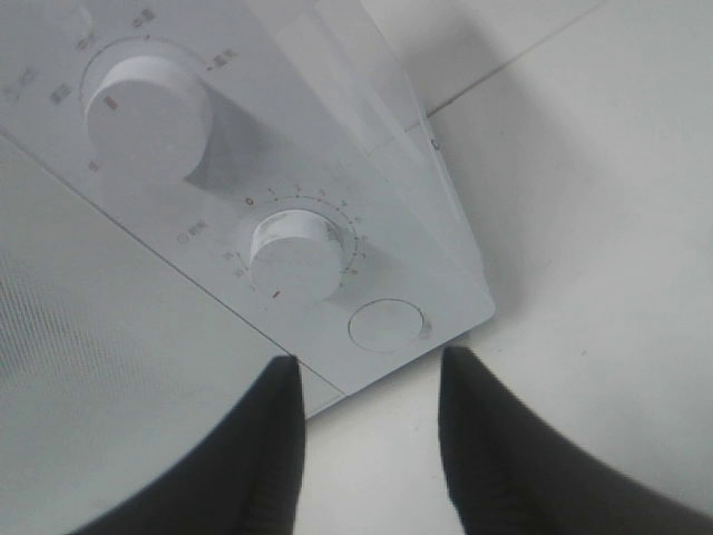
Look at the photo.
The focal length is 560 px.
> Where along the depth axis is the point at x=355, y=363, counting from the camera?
27.5 cm
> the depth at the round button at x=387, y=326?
26.0 cm
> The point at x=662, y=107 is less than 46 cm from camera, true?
yes
